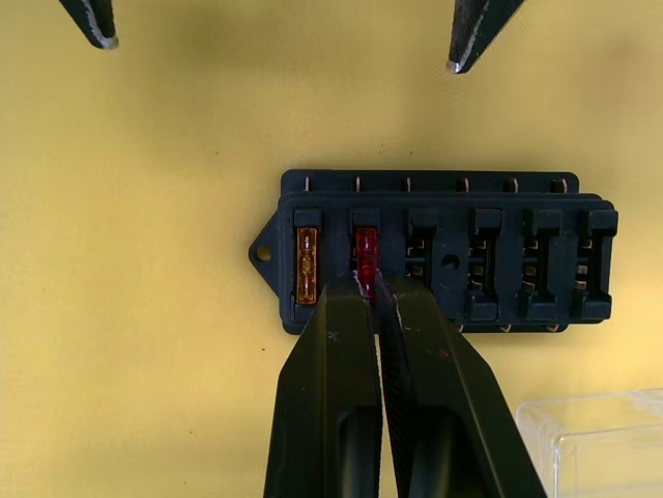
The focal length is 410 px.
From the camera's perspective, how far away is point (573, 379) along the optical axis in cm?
14.3

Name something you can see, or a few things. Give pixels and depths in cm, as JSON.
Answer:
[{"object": "red fuse", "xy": [366, 249], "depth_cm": 10.5}, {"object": "orange fuse", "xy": [306, 267], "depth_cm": 10.5}]

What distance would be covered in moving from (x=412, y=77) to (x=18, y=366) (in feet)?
0.49

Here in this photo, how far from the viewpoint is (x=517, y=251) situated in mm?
108

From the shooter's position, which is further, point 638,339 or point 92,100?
point 638,339

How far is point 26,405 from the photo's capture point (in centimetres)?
12.5

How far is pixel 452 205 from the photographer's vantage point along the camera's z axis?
0.347 feet

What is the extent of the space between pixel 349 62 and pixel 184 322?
95 millimetres

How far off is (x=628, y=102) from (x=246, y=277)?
142 mm

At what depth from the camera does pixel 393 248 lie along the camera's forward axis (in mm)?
107

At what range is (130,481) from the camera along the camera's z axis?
0.428 feet

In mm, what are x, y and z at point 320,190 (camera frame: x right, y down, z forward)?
(-3, -16, 118)

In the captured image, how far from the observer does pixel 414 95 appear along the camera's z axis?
0.423 ft

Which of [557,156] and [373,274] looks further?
[557,156]

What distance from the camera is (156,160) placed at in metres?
0.12

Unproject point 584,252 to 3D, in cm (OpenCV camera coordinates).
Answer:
(7.0, 0.2, 11.2)
